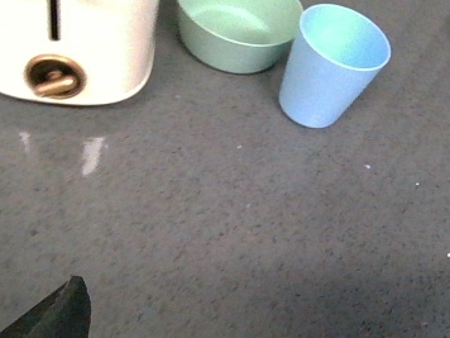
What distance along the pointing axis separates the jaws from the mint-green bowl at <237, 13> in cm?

~44.5 cm

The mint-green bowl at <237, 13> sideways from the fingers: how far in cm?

1.2 cm left

